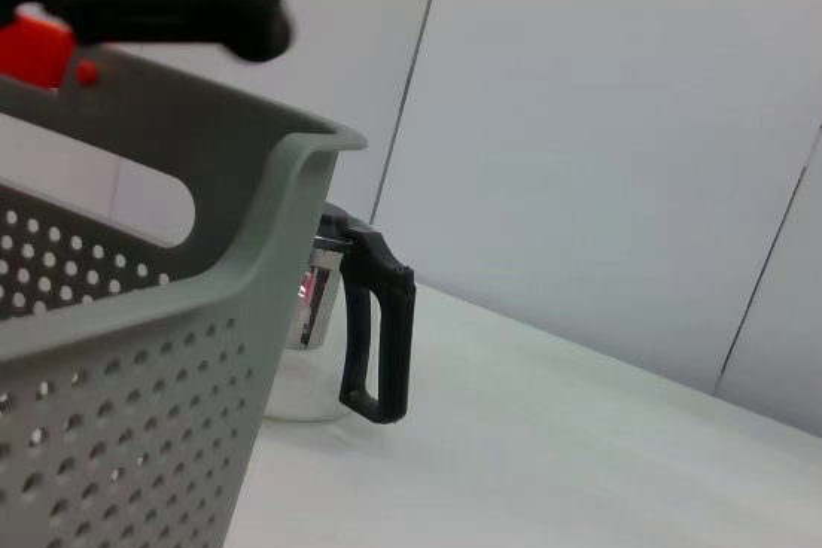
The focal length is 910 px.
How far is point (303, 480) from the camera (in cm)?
47.1
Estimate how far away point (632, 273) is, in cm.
87.9
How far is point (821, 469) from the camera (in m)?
0.740
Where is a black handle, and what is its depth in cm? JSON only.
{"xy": [368, 265], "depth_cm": 49.9}
